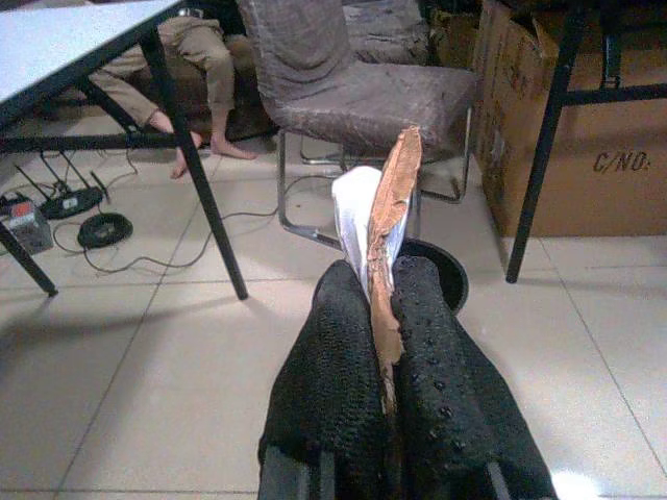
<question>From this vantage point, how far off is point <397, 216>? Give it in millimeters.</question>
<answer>88 mm.</answer>
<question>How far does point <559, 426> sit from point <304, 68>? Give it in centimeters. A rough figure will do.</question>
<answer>99 cm.</answer>
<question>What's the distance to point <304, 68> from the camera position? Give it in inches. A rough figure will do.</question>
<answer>43 in.</answer>
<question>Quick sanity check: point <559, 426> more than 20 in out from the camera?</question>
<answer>Yes.</answer>
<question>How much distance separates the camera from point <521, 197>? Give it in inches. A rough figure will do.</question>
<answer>44 in.</answer>
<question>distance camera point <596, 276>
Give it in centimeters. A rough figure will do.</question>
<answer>108 cm.</answer>
